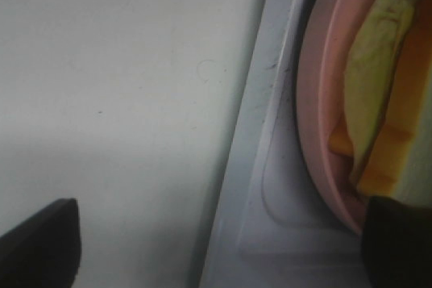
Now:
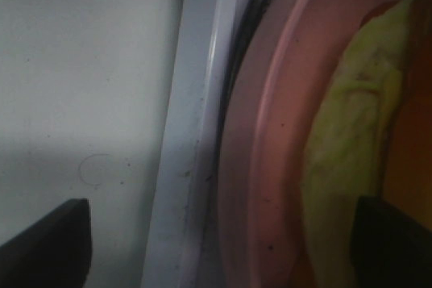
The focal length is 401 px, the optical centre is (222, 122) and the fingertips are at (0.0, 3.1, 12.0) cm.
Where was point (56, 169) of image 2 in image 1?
[184, 64]
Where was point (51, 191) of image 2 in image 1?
[180, 78]
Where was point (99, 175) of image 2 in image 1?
[208, 73]
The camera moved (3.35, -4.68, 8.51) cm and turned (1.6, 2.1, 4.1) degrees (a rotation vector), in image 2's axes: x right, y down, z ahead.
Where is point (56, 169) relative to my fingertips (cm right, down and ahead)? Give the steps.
Same point in image 1: (184, 64)
Lens distortion: small
Corrected for the turn = (184, 64) rotated by (-1.6, -2.1, -4.1) degrees = (166, 79)
Disparity in x = 166 - 56 = 110 px
Pixels from centre = 166 - 222 = -56 px
Depth = (focal length * move right - pixels from centre * move ahead) / disparity = (401 * 3.35 - (-56) * 8.51) / 110 = (1343.35 - (-476.56)) / 110 = 1819.91 / 110 = 16.5 cm
Right of the camera = (x - centre x) * depth / focal length = (56 - 222) * 16.5 / 401 = -6.8 cm
Down from the camera = (y - centre y) * depth / focal length = (169 - 122) * 16.5 / 401 = 1.9 cm
From the fingertips = (right, down, depth) - fingertips = (-6.8, 1.9, 16.5) - (0.0, 3.1, 12.0) = (-6.8, -1.2, 4.5) cm
If I closed now, would that point be between the fingertips? no
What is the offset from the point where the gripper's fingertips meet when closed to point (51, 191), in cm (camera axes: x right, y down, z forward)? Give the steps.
Same point in image 1: (180, 78)
Lens distortion: small
Corrected for the turn = (180, 78) rotated by (-1.6, -2.1, -4.1) degrees = (163, 93)
Disparity in x = 163 - 51 = 112 px
Pixels from centre = 163 - 222 = -59 px
Depth = (focal length * move right - pixels from centre * move ahead) / disparity = (401 * 3.35 - (-59) * 8.51) / 112 = (1343.35 - (-502.09)) / 112 = 1845.44 / 112 = 16.5 cm
Right of the camera = (x - centre x) * depth / focal length = (51 - 222) * 16.5 / 401 = -7.0 cm
Down from the camera = (y - centre y) * depth / focal length = (191 - 122) * 16.5 / 401 = 2.8 cm
From the fingertips = (right, down, depth) - fingertips = (-7.0, 2.8, 16.5) - (0.0, 3.1, 12.0) = (-7.0, -0.3, 4.5) cm
If I closed now, would that point be between the fingertips? no
